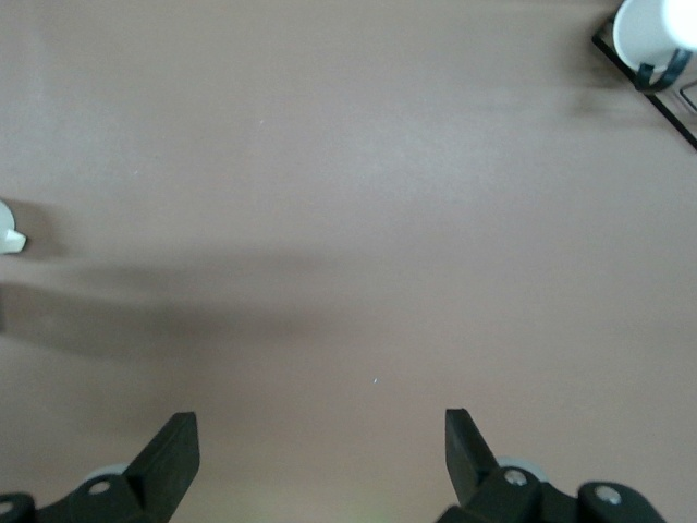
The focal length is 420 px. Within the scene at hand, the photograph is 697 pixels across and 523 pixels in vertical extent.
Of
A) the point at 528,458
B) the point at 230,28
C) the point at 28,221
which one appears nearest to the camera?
the point at 230,28

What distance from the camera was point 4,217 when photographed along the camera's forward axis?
0.566 meters

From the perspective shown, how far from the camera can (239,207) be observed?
58.2cm

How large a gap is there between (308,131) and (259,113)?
0.069 m

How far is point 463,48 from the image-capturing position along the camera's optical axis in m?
0.546

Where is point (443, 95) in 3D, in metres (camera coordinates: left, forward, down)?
(-0.123, 0.556, -0.222)

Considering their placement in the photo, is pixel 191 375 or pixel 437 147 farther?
pixel 191 375

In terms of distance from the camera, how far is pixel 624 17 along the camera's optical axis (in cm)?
47.1

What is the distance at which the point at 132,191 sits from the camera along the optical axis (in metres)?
0.578

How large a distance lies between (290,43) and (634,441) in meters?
0.765

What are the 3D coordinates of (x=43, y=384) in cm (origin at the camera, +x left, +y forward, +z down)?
(46.2, 62.5, 18.1)

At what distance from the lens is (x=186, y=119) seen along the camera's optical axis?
56.2cm

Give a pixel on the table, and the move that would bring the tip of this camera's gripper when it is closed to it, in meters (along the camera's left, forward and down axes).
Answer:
(321, 459), offset (0.034, 0.481, 0.242)

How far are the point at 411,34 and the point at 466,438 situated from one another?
1.793ft

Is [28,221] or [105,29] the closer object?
[105,29]

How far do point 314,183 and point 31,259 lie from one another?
1.374ft

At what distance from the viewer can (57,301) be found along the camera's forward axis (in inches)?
23.79

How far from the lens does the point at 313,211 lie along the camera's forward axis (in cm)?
58.3
